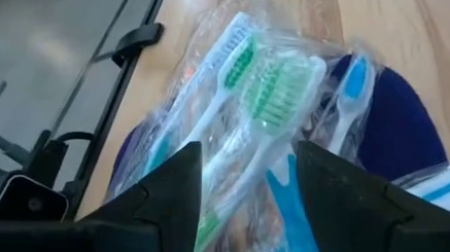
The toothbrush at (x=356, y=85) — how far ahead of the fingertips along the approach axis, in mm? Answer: It's 51 mm.
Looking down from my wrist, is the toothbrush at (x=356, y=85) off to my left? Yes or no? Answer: No.
